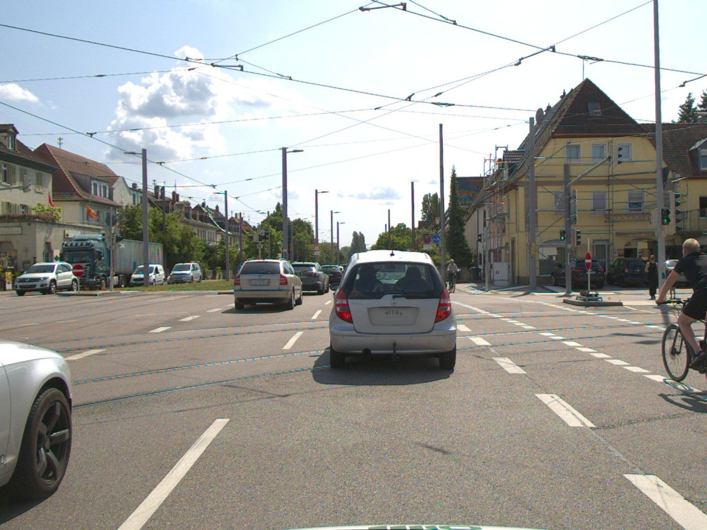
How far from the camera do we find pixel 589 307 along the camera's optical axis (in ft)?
72.7

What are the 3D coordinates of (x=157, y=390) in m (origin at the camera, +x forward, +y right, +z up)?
(8.27, -2.24, -1.36)

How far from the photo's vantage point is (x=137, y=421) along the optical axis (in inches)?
264

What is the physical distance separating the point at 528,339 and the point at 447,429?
7448 millimetres

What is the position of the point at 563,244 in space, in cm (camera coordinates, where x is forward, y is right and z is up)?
(4336, 1290, 120)

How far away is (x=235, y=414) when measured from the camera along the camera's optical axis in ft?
22.9

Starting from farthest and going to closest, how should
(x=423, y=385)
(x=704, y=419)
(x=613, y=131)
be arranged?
(x=613, y=131) → (x=423, y=385) → (x=704, y=419)

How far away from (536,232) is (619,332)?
30252 millimetres

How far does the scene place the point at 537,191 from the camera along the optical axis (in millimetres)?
44135

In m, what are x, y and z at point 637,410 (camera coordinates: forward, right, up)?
(7.16, 2.90, -1.42)

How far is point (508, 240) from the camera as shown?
47823mm

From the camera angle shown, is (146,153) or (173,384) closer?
(173,384)

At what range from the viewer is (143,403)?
751 centimetres

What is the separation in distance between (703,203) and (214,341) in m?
43.2

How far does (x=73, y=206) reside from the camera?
7372 cm

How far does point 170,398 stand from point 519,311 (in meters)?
14.9

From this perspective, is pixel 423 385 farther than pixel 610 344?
No

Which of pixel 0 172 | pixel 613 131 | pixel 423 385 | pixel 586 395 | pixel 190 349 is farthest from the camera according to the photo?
pixel 0 172

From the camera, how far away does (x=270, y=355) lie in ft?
37.2

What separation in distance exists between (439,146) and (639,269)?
17.6 m

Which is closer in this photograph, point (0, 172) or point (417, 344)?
point (417, 344)

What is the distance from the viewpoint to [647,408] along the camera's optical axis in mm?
7293

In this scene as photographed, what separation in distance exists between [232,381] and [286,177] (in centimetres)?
3947
